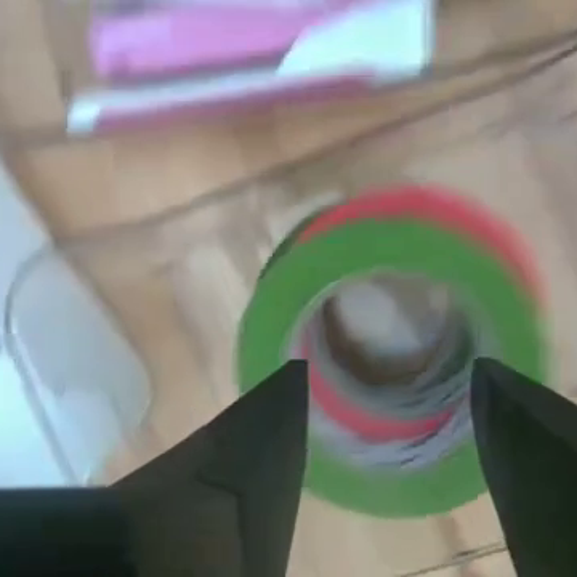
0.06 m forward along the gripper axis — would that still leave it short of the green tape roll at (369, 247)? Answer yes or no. Yes.
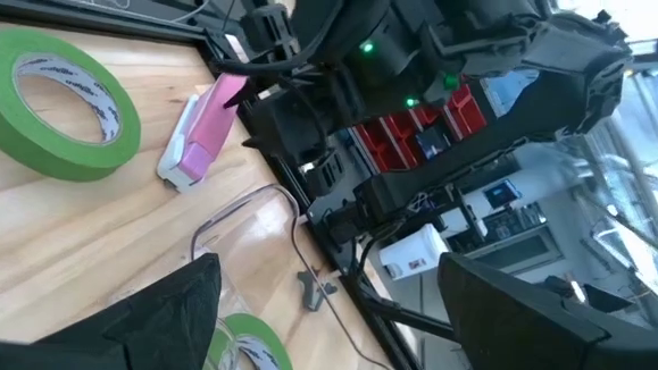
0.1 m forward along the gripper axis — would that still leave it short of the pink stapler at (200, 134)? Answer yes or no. Yes.
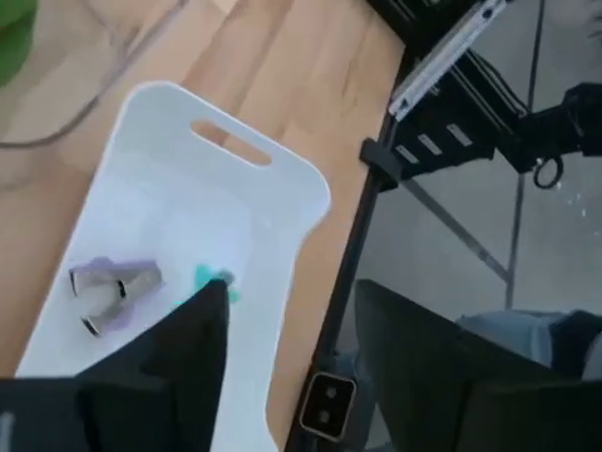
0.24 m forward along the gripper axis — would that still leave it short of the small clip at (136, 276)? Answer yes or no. No.
